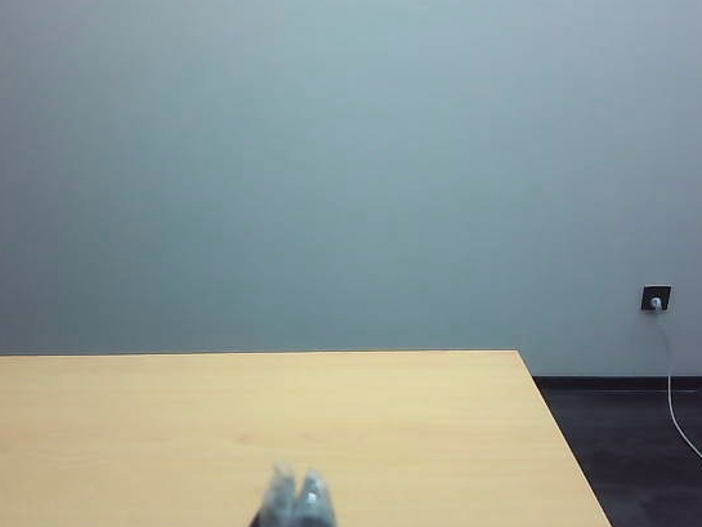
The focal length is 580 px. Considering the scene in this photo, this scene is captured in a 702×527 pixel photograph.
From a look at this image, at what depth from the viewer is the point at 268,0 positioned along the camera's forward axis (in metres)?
1.647

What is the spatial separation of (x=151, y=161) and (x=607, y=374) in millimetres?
1715

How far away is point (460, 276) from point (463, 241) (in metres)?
0.123

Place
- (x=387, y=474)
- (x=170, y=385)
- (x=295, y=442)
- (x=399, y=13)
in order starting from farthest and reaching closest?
(x=399, y=13), (x=170, y=385), (x=295, y=442), (x=387, y=474)

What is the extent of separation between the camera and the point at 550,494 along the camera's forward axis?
55.2cm

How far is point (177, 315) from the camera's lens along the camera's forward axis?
6.369ft

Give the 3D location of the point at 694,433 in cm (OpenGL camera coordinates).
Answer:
(112.9, -55.8, -192.9)

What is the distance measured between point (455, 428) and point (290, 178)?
127.6cm

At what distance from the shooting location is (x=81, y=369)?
783mm

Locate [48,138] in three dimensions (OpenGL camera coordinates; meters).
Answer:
(-0.897, 0.370, -1.748)

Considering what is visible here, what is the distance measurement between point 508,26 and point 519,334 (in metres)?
1.010

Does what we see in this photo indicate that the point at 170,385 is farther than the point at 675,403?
No

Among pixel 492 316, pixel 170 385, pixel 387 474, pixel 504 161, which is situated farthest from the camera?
pixel 492 316

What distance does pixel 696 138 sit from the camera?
184.3 centimetres

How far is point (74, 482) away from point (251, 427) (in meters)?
0.181

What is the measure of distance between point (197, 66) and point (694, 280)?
5.780ft

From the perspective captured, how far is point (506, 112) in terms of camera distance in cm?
178.8

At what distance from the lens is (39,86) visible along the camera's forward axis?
170.0cm

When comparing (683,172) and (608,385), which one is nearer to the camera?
(683,172)

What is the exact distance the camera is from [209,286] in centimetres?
191.2

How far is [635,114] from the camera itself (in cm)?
181.0

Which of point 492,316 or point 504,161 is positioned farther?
point 492,316

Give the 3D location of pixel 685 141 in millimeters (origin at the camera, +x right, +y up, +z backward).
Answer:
(1054, 385, -1846)
